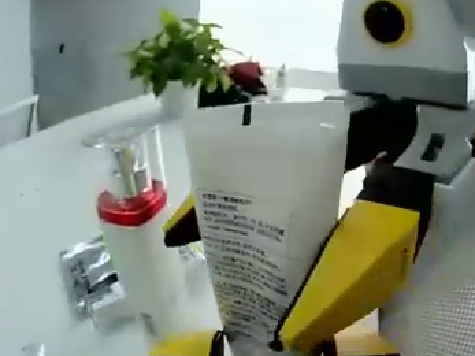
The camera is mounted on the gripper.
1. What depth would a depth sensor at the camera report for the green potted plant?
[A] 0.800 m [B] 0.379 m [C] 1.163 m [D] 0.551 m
[A] 0.800 m
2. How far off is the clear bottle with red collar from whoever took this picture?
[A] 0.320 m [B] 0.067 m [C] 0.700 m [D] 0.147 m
[D] 0.147 m
